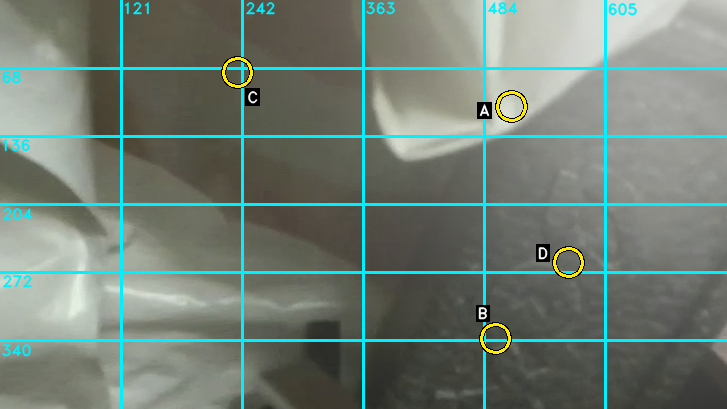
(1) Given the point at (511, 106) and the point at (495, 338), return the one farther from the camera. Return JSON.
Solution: {"result": "point at (495, 338)"}
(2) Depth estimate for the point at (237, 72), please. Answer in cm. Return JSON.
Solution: {"result_cm": 16.7}
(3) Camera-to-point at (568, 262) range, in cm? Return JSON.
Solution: {"result_cm": 13.3}
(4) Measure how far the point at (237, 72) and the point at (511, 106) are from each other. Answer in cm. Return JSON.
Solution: {"result_cm": 8.0}
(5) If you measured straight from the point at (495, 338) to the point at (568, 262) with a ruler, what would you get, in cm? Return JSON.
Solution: {"result_cm": 1.9}
